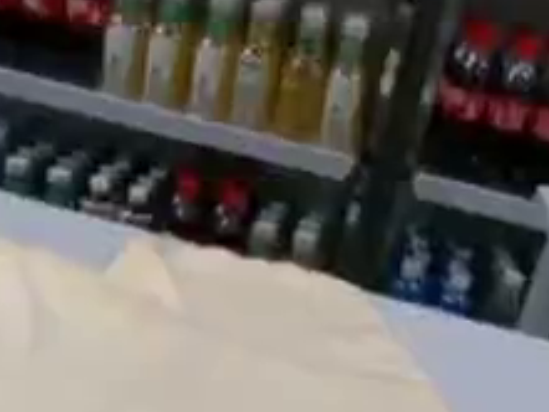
Q: Distance between the spot at column 70, row 276 and the spot at column 361, row 6 please
(in metres) Answer in JSON.
A: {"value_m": 1.21}
Q: Compare the depth of the spot at column 70, row 276 and the spot at column 361, row 6; which is closer to the camera? Answer in JSON.
A: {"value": "spot at column 70, row 276"}
Q: What's the distance to the spot at column 180, row 326 from the camera position? (in metres) Answer in JSON.
A: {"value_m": 0.44}
Q: At what distance from the camera does the spot at column 336, row 189 appear? (in metres) Answer in JSON.
A: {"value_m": 1.48}
Q: how far is the spot at column 93, row 177 from the spot at column 296, row 299 in real life
(in metres) Answer in JSON.
A: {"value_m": 0.91}
